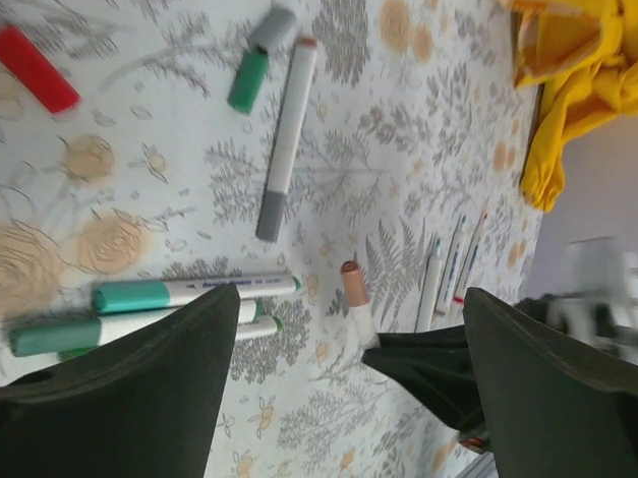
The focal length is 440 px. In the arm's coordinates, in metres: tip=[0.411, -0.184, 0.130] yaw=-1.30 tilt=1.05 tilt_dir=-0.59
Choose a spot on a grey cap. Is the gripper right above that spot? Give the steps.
Grey cap: pixel (275, 198)
Going straight down, the gripper lands at: (165, 236)
Gap right in the image ~ 0.069 m
Gap up in the image ~ 0.009 m
Image right, in the arm's axes = (cos(yaw), sin(yaw)) = (cos(-1.30), sin(-1.30)) = (0.267, -0.964)
Image up, in the arm's axes = (-sin(yaw), cos(yaw)) = (0.964, 0.267)
Move = gap right * image right + gap up * image up = 0.069 * (0.267, -0.964) + 0.009 * (0.964, 0.267) = (0.027, -0.064) m
New position = tip + move = (0.411, -0.184) + (0.027, -0.064) = (0.438, -0.248) m
Distance to move = sqrt(0.027**2 + (-0.064)**2) = 0.069 m
Lined up (within 0.02 m)? 0.069 >= 0.02, so no
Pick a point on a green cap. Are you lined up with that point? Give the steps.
Green cap: pixel (253, 65)
Going straight down, the gripper lands at: (165, 236)
Gap right in the image ~ 0.053 m
Gap up in the image ~ 0.084 m
Image right, in the arm's axes = (cos(yaw), sin(yaw)) = (cos(-1.30), sin(-1.30)) = (0.267, -0.964)
Image up, in the arm's axes = (-sin(yaw), cos(yaw)) = (0.964, 0.267)
Move = gap right * image right + gap up * image up = 0.053 * (0.267, -0.964) + 0.084 * (0.964, 0.267) = (0.095, -0.029) m
New position = tip + move = (0.411, -0.184) + (0.095, -0.029) = (0.506, -0.213) m
Distance to move = sqrt(0.095**2 + (-0.029)**2) = 0.099 m
Lined up (within 0.02 m)? 0.099 >= 0.02, so no
